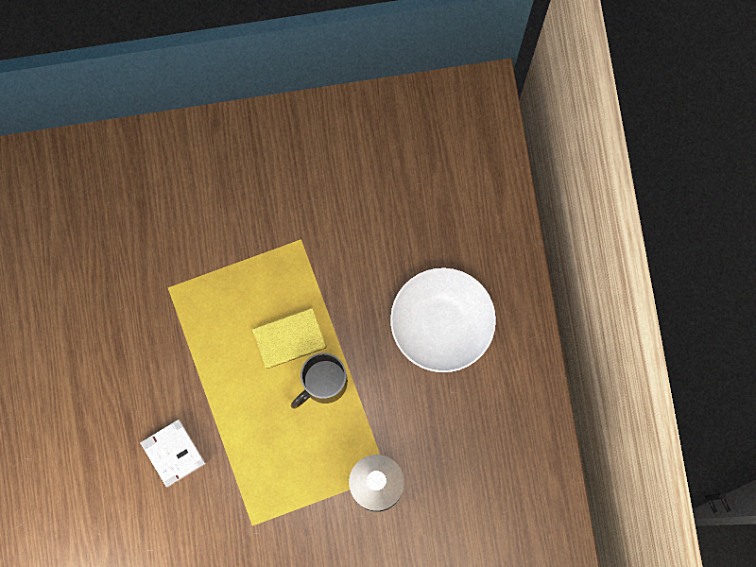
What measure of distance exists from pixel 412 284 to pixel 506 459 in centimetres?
34.3

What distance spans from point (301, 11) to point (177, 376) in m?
1.111

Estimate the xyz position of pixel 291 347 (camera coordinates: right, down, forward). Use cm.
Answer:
(-15.0, 11.1, 301.5)

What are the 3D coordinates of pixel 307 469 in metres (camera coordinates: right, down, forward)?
(-0.122, 0.321, 3.009)

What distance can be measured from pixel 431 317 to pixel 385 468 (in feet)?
1.277

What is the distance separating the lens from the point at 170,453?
117.63 inches

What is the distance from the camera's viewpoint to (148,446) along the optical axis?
9.808ft

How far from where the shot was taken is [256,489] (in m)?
3.004

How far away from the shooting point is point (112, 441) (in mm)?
3017

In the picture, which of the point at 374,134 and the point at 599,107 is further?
the point at 374,134

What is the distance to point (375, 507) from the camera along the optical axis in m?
2.763

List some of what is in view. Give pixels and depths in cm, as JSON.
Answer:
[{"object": "bottle", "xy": [376, 483], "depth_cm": 269.6}, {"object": "mug", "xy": [321, 380], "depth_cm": 302.7}]

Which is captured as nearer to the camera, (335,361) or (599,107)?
(599,107)

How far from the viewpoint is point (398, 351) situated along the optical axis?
3.039m

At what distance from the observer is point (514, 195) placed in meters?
3.078

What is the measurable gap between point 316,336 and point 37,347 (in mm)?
489

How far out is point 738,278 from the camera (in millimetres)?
3736
